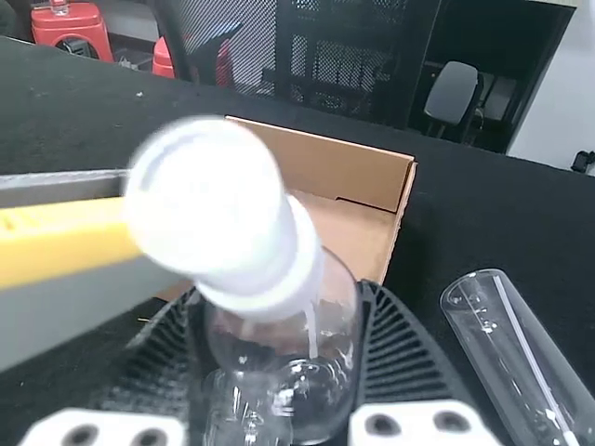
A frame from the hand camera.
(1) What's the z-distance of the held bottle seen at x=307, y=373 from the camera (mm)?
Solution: About 106 mm.
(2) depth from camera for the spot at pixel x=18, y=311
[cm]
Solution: About 6.6 cm.
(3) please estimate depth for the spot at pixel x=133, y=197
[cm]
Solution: About 6.5 cm.
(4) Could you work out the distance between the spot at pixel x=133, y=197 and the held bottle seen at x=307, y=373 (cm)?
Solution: About 6.5 cm.
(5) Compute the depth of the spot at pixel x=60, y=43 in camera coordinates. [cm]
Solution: About 164.5 cm.
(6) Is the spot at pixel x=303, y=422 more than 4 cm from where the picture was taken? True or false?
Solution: True.
